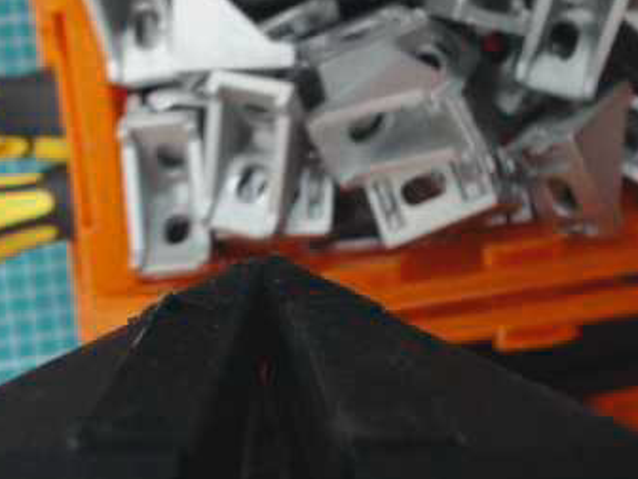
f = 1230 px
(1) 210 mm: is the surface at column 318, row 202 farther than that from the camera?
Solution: yep
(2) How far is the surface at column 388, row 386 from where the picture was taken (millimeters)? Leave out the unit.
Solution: 99
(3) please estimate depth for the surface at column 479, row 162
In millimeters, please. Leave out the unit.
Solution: 269
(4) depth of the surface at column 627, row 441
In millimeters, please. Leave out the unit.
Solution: 84
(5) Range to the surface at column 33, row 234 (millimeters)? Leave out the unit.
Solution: 358
